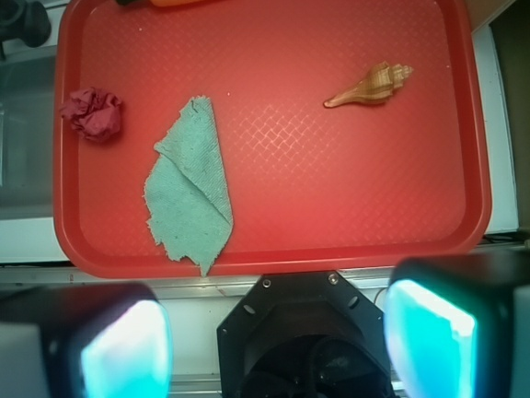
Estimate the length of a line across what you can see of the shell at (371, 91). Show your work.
True size ≈ 2.8 cm
Opposite edges: (362, 79), (380, 103)
Size in pixels = √((380 − 362)² + (103 − 79)²) = 30 px
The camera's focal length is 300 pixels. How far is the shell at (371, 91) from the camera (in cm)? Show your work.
Distance = focal length × true size ÷ size in pixels = 300 × 2.8 ÷ 30 = 28.0 cm
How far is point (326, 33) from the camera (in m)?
0.303
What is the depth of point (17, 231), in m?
0.290
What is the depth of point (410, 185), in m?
0.296
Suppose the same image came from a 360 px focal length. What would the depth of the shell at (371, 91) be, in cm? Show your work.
Distance = focal length × true size ÷ size in pixels = 360 × 2.8 ÷ 30 = 33.6 cm
